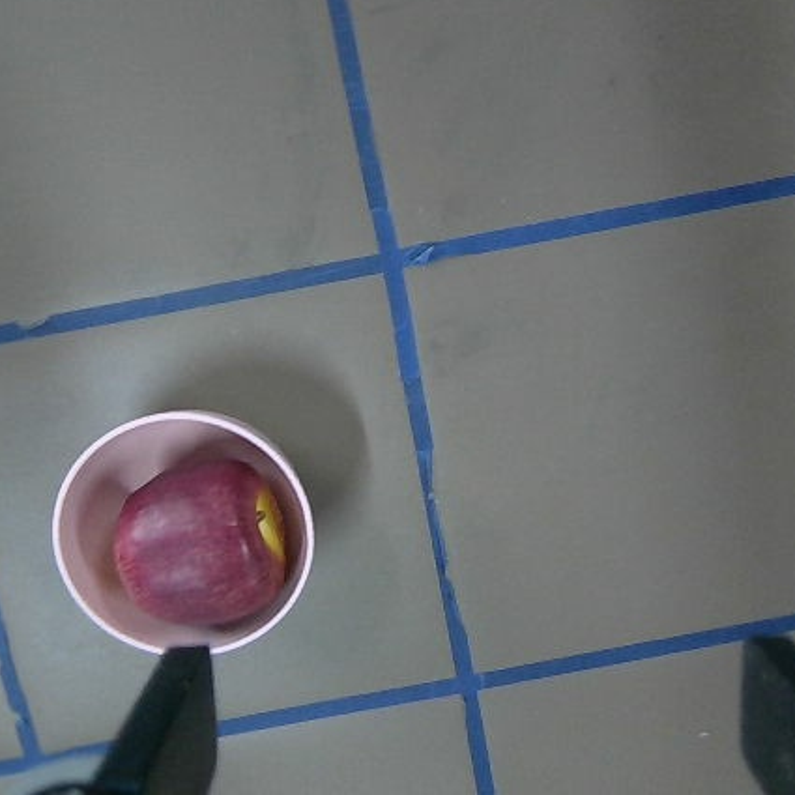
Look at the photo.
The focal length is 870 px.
### If you were moving the apple instead, would you move it right or left, as the camera sees it, to put it dead centre?
Right.

### If you guide a person sharing the camera's view toward the apple by clock directions, with 12 straight ahead, is it closer to 3 o'clock or 9 o'clock?
9 o'clock.

